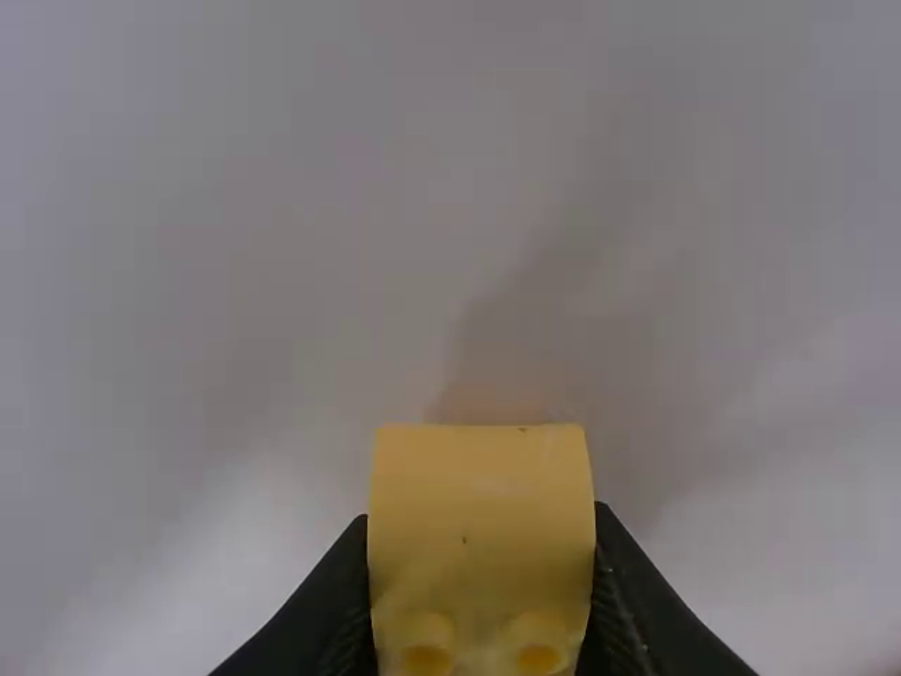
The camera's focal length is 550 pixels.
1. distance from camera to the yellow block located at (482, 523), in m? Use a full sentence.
The range from the camera to the yellow block located at (482, 523) is 0.078 m.
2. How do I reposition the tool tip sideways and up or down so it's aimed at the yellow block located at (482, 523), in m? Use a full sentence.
The gripper is lined up with the yellow block located at (482, 523) once it moves 0.002 m to the right and 0.015 m up.
